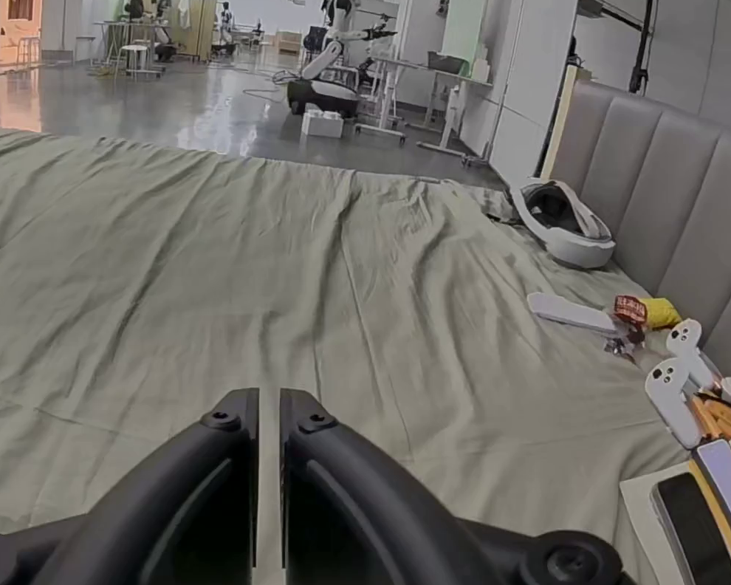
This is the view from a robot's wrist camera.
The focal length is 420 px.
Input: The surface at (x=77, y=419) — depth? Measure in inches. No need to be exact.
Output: 11 in
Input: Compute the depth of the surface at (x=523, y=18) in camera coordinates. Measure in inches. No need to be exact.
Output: 106 in
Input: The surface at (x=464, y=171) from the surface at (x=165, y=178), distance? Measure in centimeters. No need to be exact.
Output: 299 cm
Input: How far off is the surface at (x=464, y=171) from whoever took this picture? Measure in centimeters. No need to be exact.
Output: 332 cm
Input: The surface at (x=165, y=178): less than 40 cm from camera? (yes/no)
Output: no
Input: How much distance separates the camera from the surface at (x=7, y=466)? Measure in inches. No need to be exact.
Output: 8 in
